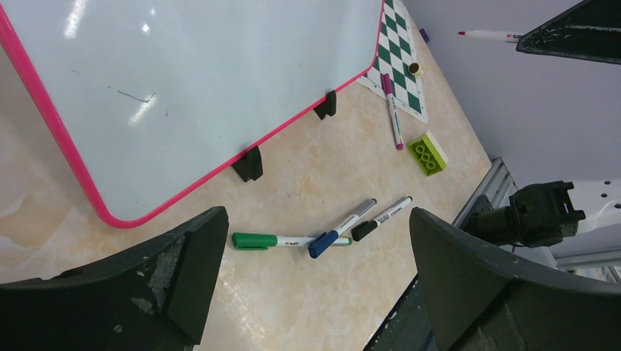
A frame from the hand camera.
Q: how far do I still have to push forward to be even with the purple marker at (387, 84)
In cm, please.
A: Approximately 38 cm.
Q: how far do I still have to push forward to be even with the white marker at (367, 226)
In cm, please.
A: Approximately 12 cm.
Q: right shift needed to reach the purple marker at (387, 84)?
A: Yes
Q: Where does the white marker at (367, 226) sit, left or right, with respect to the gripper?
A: Should be right.
